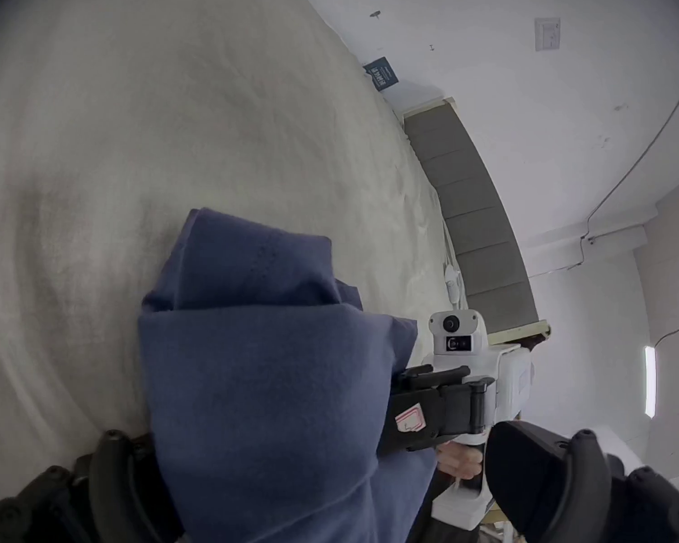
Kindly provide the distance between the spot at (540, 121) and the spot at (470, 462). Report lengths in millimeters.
Around 2080 mm, point to point.

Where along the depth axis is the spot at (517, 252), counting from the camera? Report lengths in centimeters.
I'd say 85.0 cm.

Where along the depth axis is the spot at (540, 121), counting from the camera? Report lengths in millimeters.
It's 1241 mm away.

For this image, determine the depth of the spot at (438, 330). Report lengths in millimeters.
Close to 221 mm.

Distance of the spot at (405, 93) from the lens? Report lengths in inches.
Roughly 43.2 in.

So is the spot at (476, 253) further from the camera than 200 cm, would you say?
No

